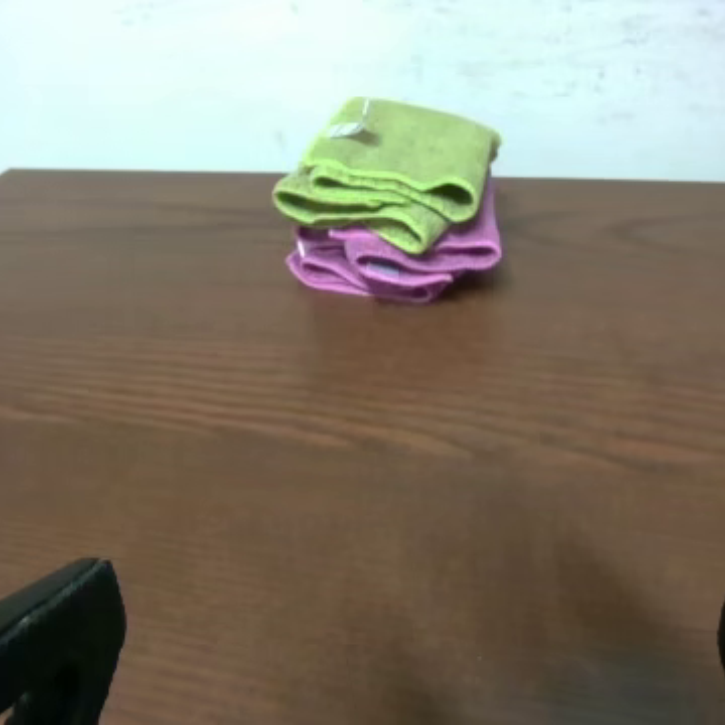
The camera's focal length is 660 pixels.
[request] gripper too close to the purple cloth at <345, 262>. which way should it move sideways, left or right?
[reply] right
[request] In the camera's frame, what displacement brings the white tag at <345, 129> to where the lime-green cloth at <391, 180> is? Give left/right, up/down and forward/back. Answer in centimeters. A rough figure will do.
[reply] 3 cm right; 5 cm down; 4 cm back
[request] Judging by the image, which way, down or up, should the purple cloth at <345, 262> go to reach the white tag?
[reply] up
